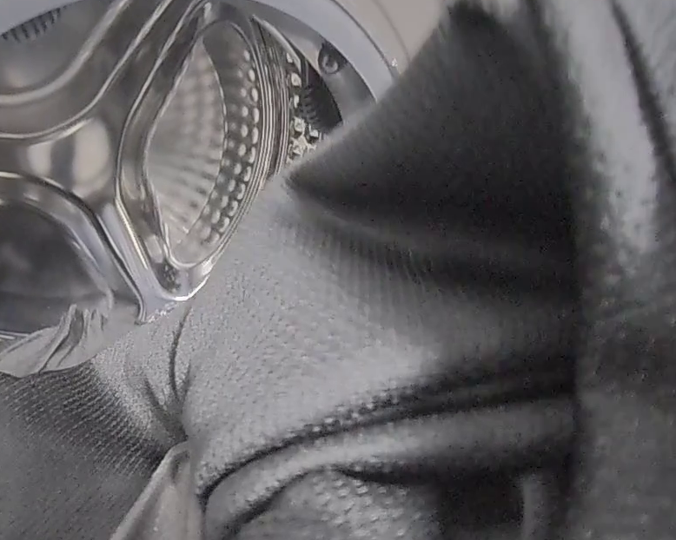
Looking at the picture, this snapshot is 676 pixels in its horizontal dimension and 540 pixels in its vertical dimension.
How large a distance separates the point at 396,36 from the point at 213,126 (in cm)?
33.7

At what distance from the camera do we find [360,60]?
0.203 m

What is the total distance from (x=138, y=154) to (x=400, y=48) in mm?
313

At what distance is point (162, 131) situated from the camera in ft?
1.489

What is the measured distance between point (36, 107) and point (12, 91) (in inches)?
1.07

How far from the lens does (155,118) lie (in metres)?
0.427

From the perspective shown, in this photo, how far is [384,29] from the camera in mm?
213

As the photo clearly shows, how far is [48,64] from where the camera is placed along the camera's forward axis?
329 millimetres

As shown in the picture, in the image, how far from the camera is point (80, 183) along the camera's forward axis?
39.9cm

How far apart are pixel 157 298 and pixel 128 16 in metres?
0.328

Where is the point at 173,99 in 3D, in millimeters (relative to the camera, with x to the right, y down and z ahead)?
(-177, -188, 449)

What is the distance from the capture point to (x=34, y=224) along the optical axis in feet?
1.310

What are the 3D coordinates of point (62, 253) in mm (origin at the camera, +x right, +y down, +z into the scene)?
(-300, -12, 436)

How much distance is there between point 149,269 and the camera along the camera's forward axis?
1.635 feet

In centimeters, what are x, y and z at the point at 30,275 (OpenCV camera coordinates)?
(-33.7, 1.5, 42.7)

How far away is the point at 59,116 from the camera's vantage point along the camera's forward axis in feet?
1.160

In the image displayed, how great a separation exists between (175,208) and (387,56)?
365mm

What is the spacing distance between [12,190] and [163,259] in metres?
0.200
